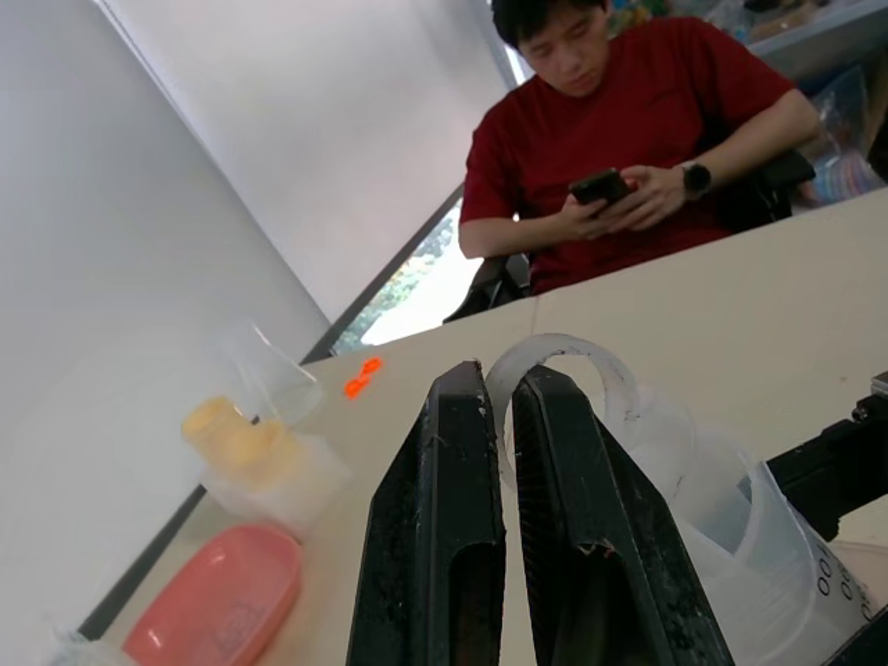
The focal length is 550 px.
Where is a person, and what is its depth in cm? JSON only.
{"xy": [625, 131], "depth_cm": 98.3}
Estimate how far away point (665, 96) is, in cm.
95.8
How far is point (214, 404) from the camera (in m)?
0.520
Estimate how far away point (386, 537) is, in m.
0.064
